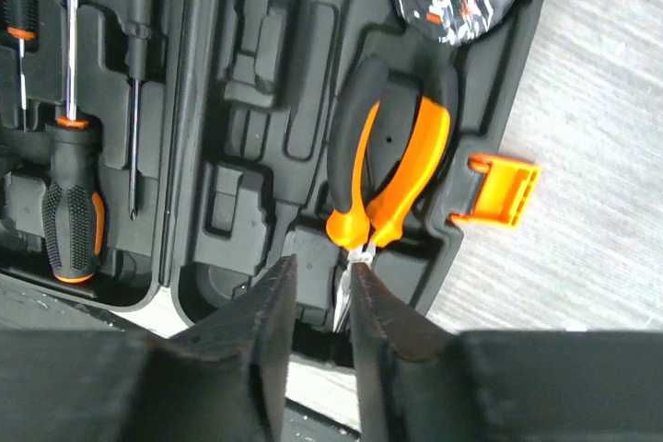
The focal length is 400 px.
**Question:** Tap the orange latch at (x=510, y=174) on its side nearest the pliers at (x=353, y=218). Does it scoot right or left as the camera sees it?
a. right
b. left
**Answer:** a.

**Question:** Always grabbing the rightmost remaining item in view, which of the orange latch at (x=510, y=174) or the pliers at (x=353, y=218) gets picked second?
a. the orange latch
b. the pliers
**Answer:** b.

